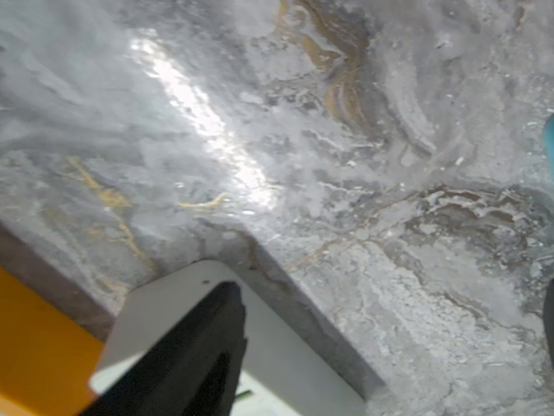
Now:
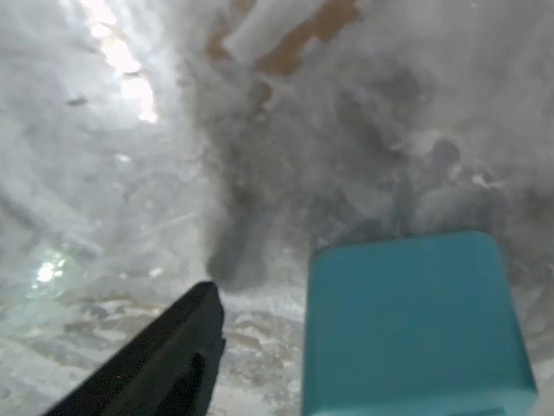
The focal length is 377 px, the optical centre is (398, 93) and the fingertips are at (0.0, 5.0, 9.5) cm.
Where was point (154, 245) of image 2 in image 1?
[461, 137]
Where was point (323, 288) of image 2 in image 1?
out of view
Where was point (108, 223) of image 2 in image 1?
[441, 125]
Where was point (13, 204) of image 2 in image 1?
[401, 123]
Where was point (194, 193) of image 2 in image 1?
[484, 90]
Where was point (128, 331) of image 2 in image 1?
[438, 222]
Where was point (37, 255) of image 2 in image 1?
[404, 161]
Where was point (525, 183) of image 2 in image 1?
out of view
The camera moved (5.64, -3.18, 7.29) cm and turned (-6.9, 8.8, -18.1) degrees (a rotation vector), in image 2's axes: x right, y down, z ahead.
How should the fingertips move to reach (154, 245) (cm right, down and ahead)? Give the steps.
Same point in image 1: (461, 137)
Lens distortion: small
With the camera's turn undone = (461, 137) rotated by (6.9, -8.8, 18.1) degrees = (394, 100)
Disparity in x = 394 - 154 = 240 px
Pixels from centre = 394 - 398 = -4 px
Depth = (focal length * move right - pixels from centre * move ahead) / disparity = (377 * 5.64 - (-4) * 7.29) / 240 = (2126.28 - (-29.16)) / 240 = 2155.44 / 240 = 9.0 cm
Right of the camera ~ -5.8 cm
Down from the camera ~ 3.4 cm
From the fingertips = (right, down, depth) - fingertips = (-5.8, 3.4, 9.0) - (0.0, 5.0, 9.5) = (-5.8, -1.6, -0.5) cm
Would closing now pinch that exact spot? no
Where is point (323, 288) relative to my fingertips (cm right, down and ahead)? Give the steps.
Same point in image 1: out of view, so can't triangulate
Depth by eye ~ 8.4 cm
Right of the camera ~ -1.7 cm
Down from the camera ~ 4.1 cm
From the fingertips = (right, down, depth) - fingertips = (-1.7, 4.1, 8.4) - (0.0, 5.0, 9.5) = (-1.7, -0.9, -1.1) cm
Would closing now pinch that exact spot? maybe
